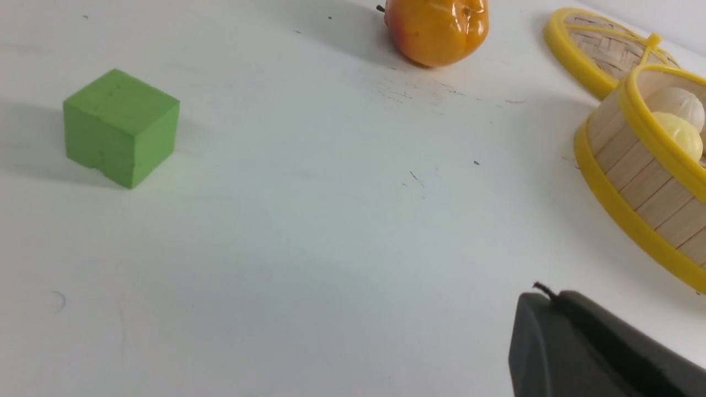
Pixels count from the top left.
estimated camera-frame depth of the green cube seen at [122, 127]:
21 centimeters
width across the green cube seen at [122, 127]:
5 centimeters
